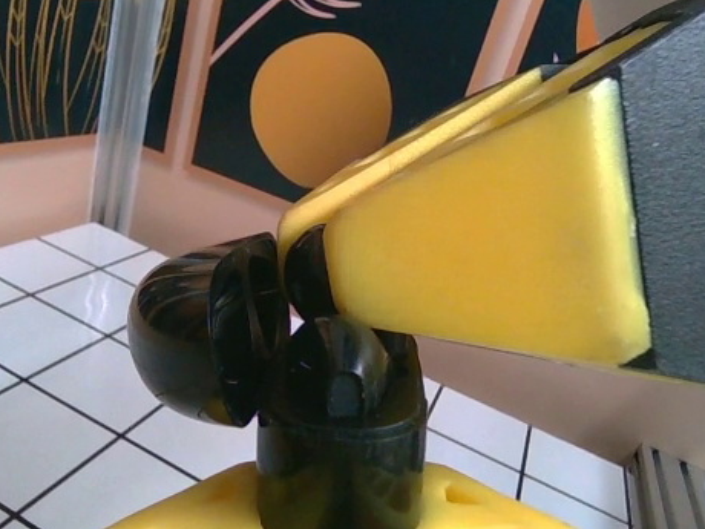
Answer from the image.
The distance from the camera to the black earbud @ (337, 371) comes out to 2.6 in.
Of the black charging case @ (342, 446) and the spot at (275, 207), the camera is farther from the spot at (275, 207).
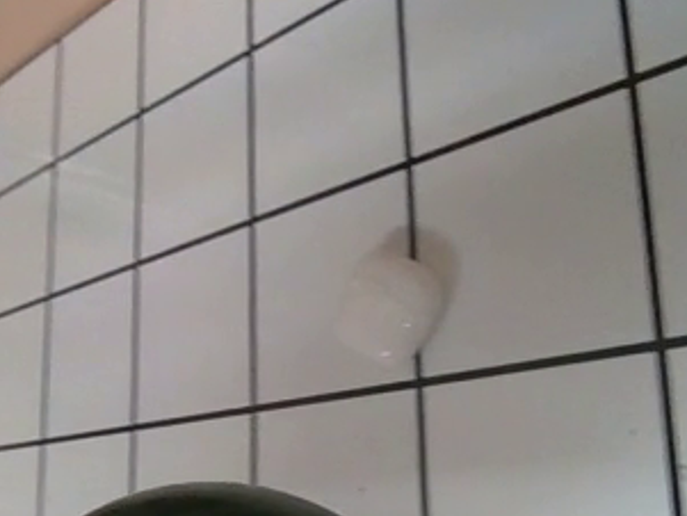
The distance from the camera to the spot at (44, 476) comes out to 22.0 in.
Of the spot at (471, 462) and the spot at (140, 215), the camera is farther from the spot at (140, 215).
